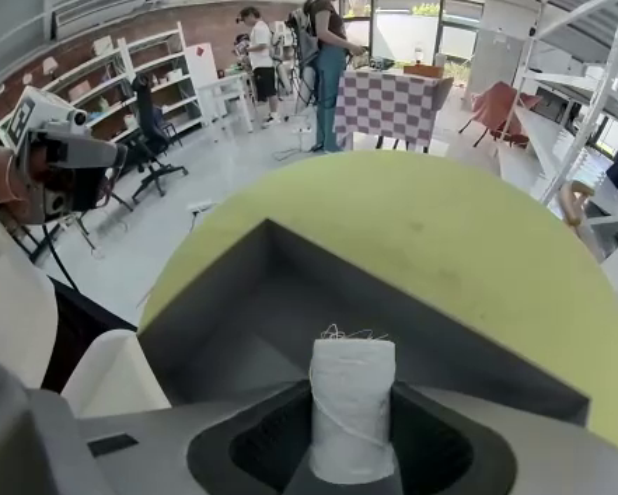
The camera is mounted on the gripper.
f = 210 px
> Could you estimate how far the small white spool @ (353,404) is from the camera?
8.0cm
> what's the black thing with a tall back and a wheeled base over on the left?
an office chair
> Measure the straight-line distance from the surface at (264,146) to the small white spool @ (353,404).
279.3cm
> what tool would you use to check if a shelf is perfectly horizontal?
a spirit level
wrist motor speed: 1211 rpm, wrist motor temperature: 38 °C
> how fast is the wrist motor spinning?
the wrist motor is spinning at 1211 rpm.
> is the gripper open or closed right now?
closed on an object
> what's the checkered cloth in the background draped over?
a table
